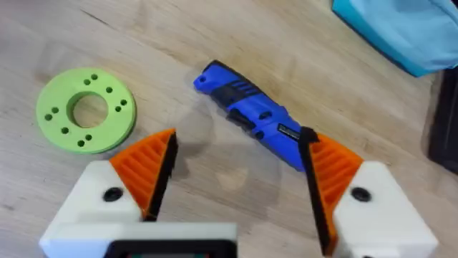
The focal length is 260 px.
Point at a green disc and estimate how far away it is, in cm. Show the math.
Position in the image: (80, 82)
Edge pixels: (86, 68), (86, 153)
Size in the image = 153 - 68 = 85 px
True size ≈ 8.6 cm
Distance from the camera = focal length · true size / size in the image = 260 · 8.6 / 85 = 26.3 cm
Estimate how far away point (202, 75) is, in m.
0.30
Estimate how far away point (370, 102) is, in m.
0.41
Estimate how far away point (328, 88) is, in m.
0.39
